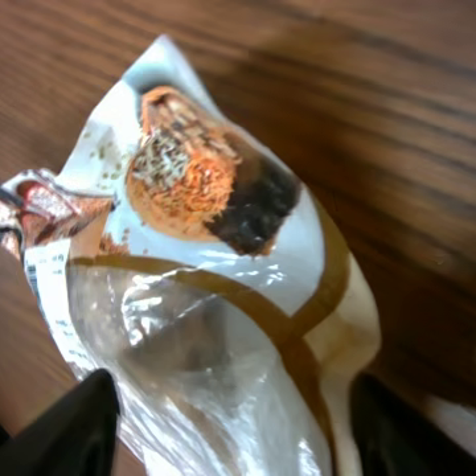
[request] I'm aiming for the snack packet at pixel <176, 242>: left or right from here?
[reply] Left
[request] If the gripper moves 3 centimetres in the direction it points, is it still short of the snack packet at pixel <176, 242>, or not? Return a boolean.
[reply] False
